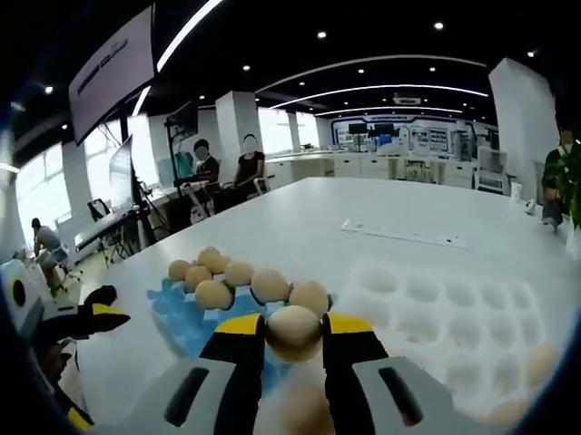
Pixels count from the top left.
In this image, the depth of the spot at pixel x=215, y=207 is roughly 232.4 centimeters.
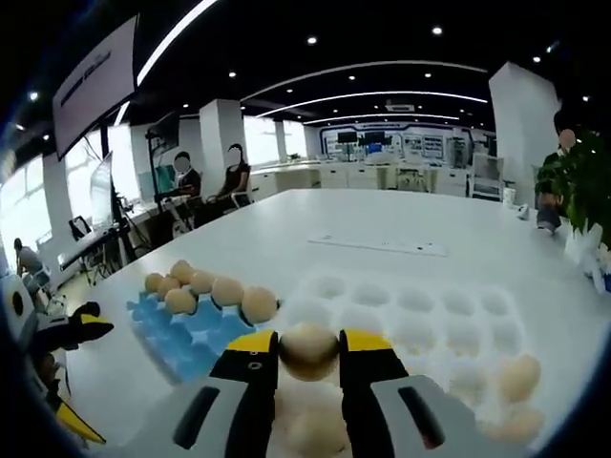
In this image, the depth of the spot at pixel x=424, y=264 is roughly 31.0 centimeters.
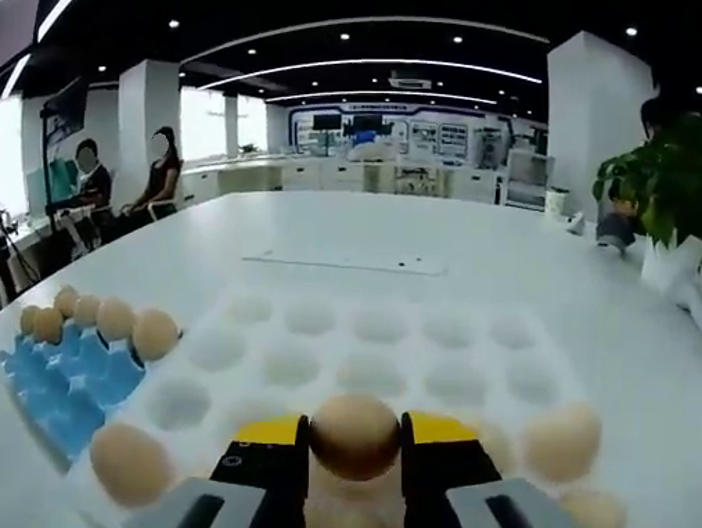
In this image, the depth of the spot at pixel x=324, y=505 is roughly 9.1 centimeters.
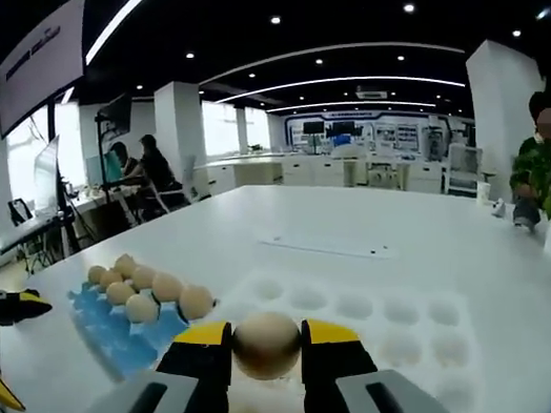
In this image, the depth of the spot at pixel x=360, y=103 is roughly 584.1 centimeters.
